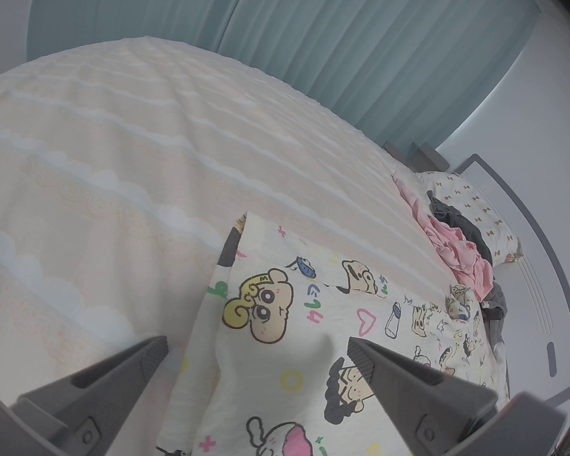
Can you see whether the spot at pixel <83, 187> or the spot at pixel <275, 119> is farther from the camera?
spot at pixel <275, 119>
Tell me the distance from the viewpoint to the spot at pixel <333, 257>. I need it in centimeters. No need to be exact. Digits only.
16
Answer this for the image: the spot at pixel <248, 201> closer to the camera than the spot at pixel <117, 220>? Return a boolean.
false
Guess how far the spot at pixel <197, 203> is from the lens. I need it in centimeters. No need to be exact. Digits only.
13
distance from camera to the spot at pixel <207, 178>? I need it in centimeters. No need to be exact. Digits only.
15
